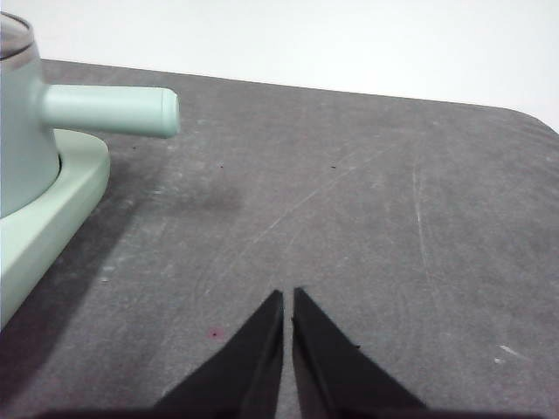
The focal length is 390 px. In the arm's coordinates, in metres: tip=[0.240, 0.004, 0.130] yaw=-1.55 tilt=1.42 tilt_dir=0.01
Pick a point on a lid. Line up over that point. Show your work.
Lid: pixel (16, 32)
Where the gripper would land: below the image
Error right in the image ≈ -0.172 m
Error up in the image ≈ 0.176 m
Image right, in the arm's axes = (cos(yaw), sin(yaw)) = (cos(-1.55), sin(-1.55)) = (0.021, -1.000)
Image up, in the arm's axes = (-sin(yaw), cos(yaw)) = (1.000, 0.021)
Move = error right × image right + error up × image up = -0.172 × (0.021, -1.000) + 0.176 × (1.000, 0.021) = (0.172, 0.176) m
New position = tip + move = (0.240, 0.004) + (0.172, 0.176) = (0.412, 0.180) m
Distance to move = √(0.172² + 0.176²) = 0.246 m
Lined up already (within 0.02 m)? 0.246 ≥ 0.02, so no
